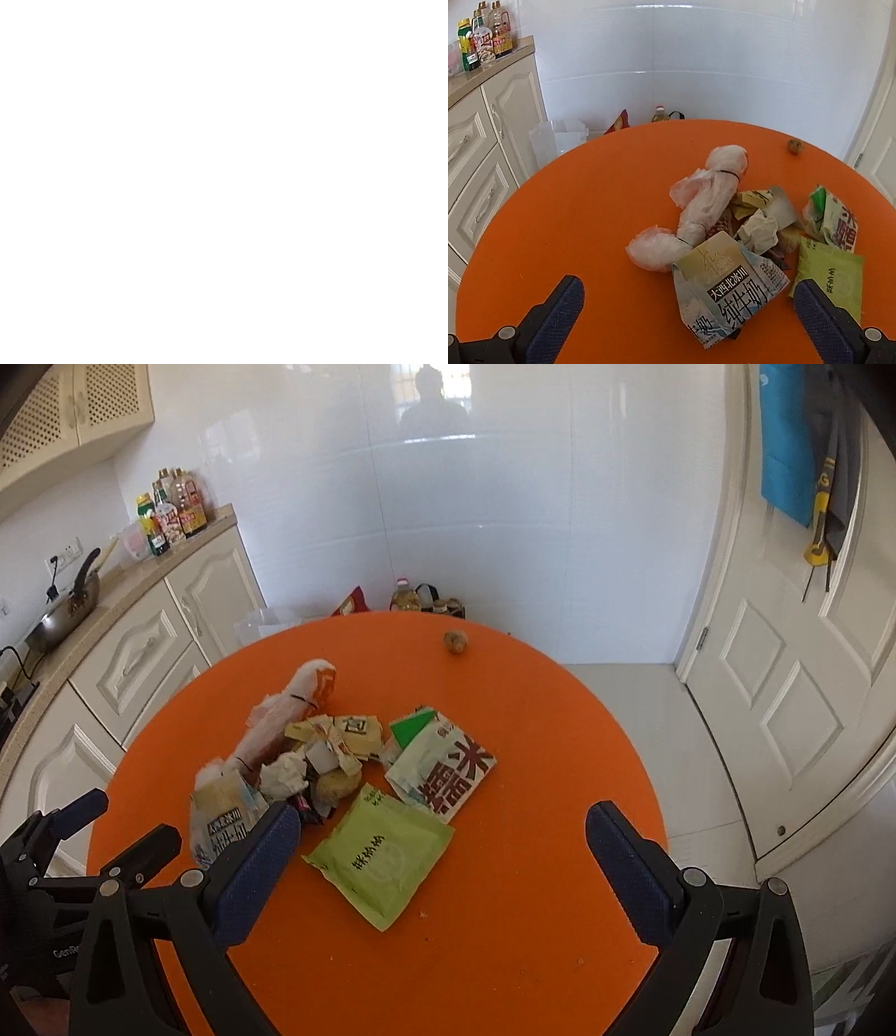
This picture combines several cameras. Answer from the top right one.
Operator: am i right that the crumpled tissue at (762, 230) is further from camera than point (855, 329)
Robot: yes
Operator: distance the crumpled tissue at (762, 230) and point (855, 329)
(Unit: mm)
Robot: 195 millimetres
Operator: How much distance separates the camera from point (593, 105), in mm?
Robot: 1084 millimetres
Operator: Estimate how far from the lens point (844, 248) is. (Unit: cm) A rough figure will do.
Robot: 25 centimetres
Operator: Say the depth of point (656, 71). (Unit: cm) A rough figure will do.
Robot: 100 centimetres
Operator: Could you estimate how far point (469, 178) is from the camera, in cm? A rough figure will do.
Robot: 51 centimetres
